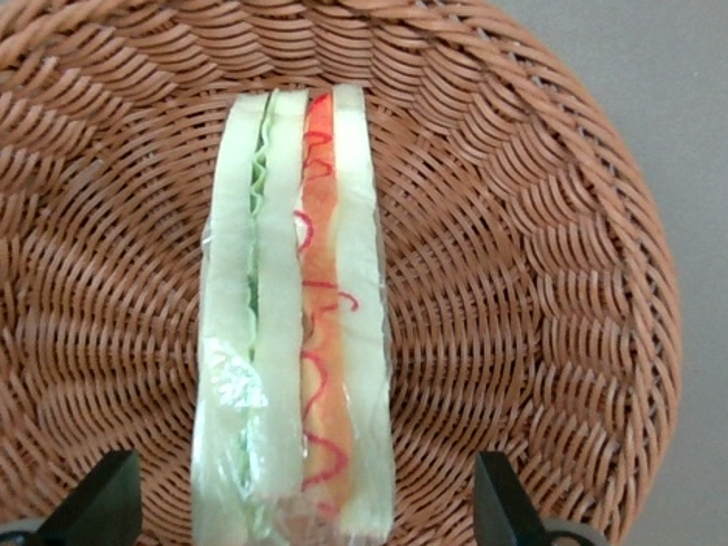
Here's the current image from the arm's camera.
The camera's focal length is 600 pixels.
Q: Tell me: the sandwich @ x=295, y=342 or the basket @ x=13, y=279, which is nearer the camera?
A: sandwich
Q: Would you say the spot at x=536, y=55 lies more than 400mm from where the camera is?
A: No.
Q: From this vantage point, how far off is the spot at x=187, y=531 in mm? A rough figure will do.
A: 271
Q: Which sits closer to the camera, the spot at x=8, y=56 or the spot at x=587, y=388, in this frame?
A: spot at x=8, y=56
